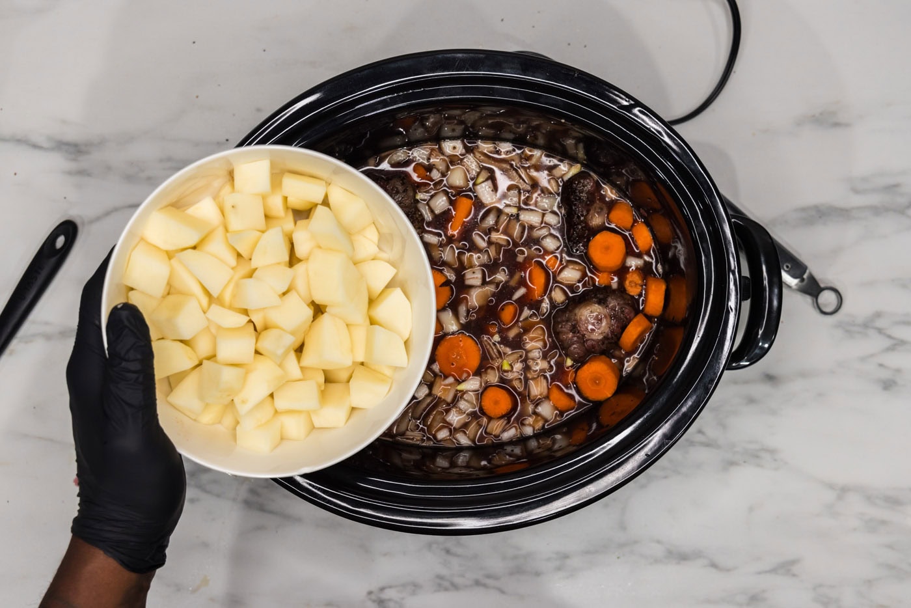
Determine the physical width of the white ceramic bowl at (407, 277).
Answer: about 189 mm
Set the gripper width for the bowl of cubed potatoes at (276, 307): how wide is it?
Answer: about 187 mm
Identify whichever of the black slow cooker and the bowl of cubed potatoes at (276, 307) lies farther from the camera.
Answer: the black slow cooker
